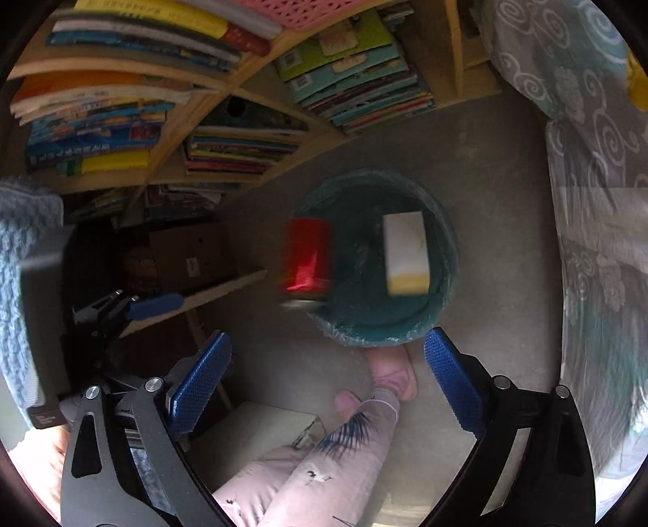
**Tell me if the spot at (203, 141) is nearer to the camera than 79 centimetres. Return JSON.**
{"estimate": true}

